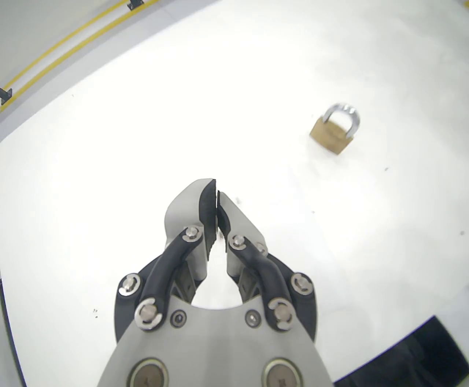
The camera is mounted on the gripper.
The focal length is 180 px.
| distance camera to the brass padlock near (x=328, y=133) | 20.0 cm |
